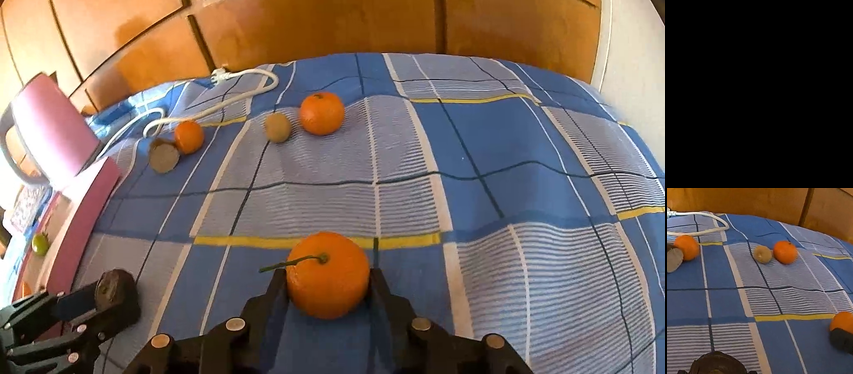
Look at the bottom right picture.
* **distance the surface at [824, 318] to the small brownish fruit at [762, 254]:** 12 cm
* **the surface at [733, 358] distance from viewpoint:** 11 cm
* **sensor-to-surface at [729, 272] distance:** 22 cm
